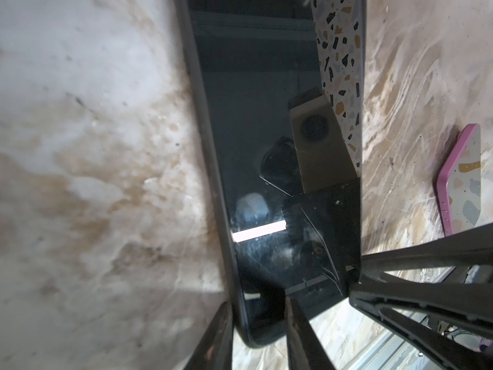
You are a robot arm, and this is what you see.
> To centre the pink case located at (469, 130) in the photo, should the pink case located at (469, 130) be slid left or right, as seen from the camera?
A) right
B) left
B
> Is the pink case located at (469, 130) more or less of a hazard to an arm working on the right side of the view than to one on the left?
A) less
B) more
B
